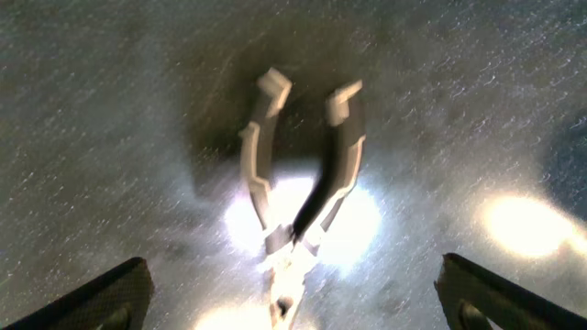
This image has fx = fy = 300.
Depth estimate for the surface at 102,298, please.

It's 0.077 m away.

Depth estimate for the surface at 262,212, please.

It's 0.147 m away.

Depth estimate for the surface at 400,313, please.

It's 0.187 m away.

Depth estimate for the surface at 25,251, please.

It's 0.156 m away.

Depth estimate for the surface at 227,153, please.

It's 0.153 m away.

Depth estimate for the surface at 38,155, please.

It's 0.145 m away.

